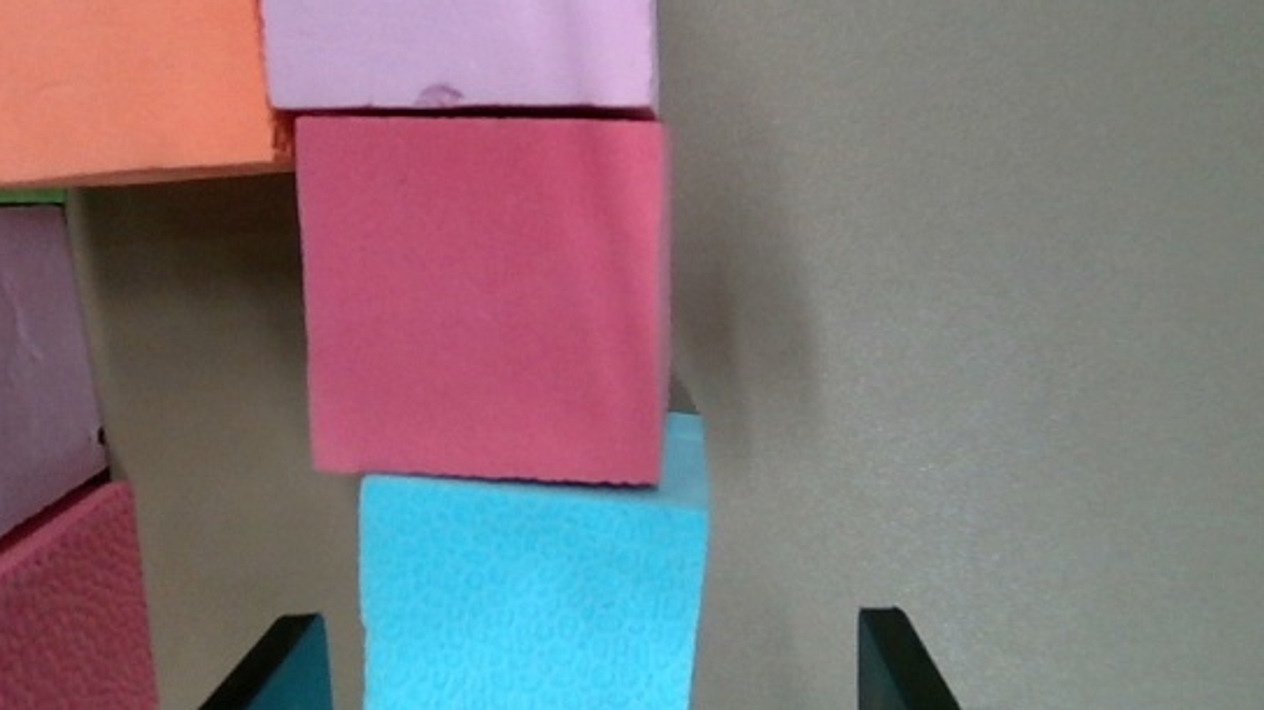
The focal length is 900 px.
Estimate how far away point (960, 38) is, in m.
0.197
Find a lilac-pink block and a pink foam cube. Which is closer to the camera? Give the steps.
Lilac-pink block: at (1, 394), depth ≈ 17.9 cm
Pink foam cube: at (487, 289), depth ≈ 14.6 cm
Compare the depths: 14.6 < 17.9
Answer: pink foam cube
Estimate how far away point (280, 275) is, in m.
0.208
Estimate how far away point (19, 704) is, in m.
0.172
